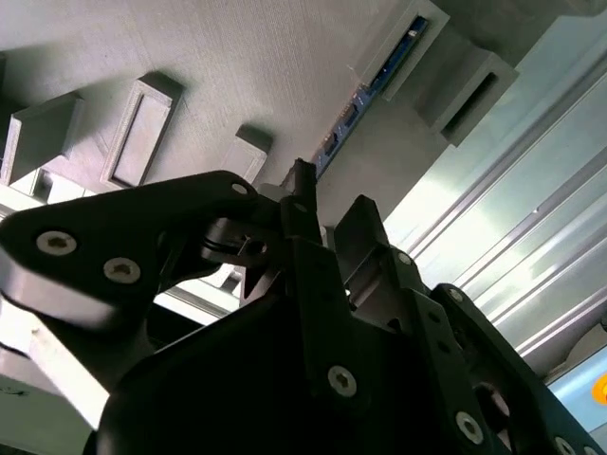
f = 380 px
- Which is at a greater distance from the camera, point (312, 332) or point (175, 181)?
= point (175, 181)
- Which is at a greater distance from the camera, point (568, 313) or point (407, 170)?
= point (568, 313)
- Which is at a greater distance from the camera, point (479, 220) or point (247, 247)?
= point (479, 220)
